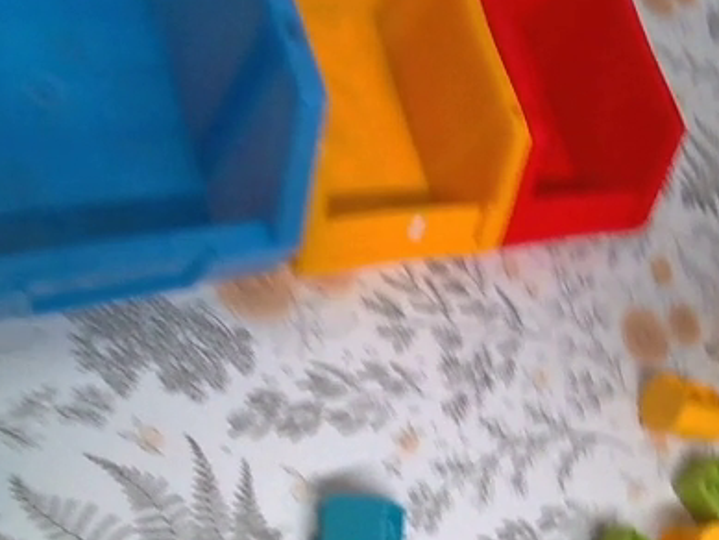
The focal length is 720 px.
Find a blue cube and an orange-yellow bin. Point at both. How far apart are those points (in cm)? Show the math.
Blue cube: pixel (363, 529), depth: about 31.4 cm
Orange-yellow bin: pixel (424, 150), depth: about 41.0 cm
Offset in the image plane: about 19.3 cm
Depth offset = 41.0 - 31.4 = 9.6 cm
Straight-line distance = sqrt(offset in the image plane^2 + depth offset^2) = sqrt(19.3^2 + 9.6^2) = 21.6 cm
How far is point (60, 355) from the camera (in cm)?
30.6
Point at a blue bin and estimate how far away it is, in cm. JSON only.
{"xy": [74, 82], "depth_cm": 34.1}
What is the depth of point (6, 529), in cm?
27.9
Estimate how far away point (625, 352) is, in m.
0.450
